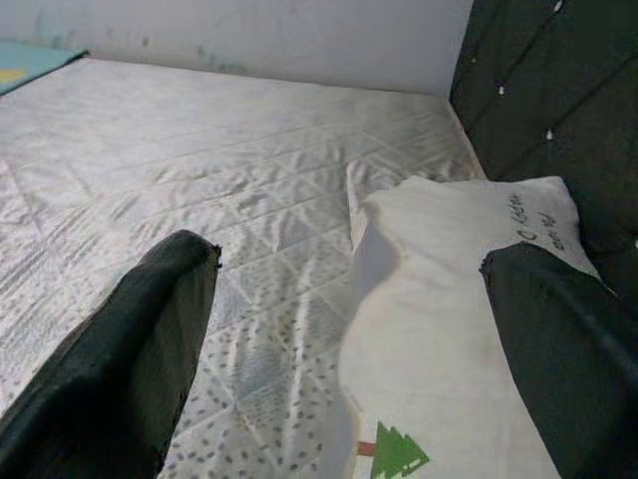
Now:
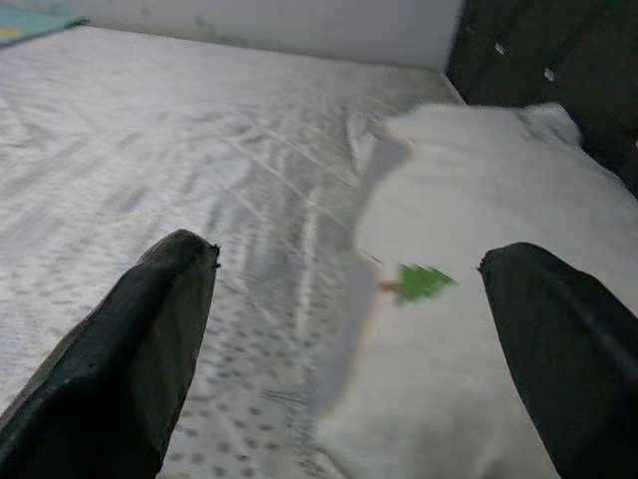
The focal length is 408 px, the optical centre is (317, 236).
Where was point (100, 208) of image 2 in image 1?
[94, 301]
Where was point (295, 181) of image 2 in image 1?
[289, 254]
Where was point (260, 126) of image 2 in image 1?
[257, 181]
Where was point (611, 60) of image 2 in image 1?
[610, 145]
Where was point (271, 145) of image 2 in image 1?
[267, 207]
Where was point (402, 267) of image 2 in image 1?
[380, 426]
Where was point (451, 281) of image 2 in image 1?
[426, 457]
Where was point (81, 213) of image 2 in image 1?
[75, 309]
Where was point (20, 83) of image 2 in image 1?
[21, 139]
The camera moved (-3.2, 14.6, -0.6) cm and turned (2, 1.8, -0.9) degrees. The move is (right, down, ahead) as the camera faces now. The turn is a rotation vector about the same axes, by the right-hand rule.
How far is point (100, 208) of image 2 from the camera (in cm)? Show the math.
In image 1: (94, 301)
Lens distortion: small
Corrected for the turn = (94, 301) rotated by (-2, -1.8, 0.9) degrees = (74, 313)
Parallax in y = 313 - 208 = 105 px
Pixels from centre = 313 - 236 = 77 px
Depth = (focal length * move down - pixels from centre * move ahead) / parallax = (408 * 14.6 - 77 * (-0.6)) / 105 = (5956.8 - (-46.2)) / 105 = 6003 / 105 = 57.2 cm
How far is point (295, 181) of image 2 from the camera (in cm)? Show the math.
In image 1: (289, 254)
Lens distortion: small
Corrected for the turn = (289, 254) rotated by (-2, -1.8, 0.9) degrees = (276, 268)
Parallax in y = 268 - 181 = 87 px
Pixels from centre = 268 - 236 = 32 px
Depth = (focal length * move down - pixels from centre * move ahead) / parallax = (408 * 14.6 - 32 * (-0.6)) / 87 = (5956.8 - (-19.2)) / 87 = 5976 / 87 = 68.7 cm
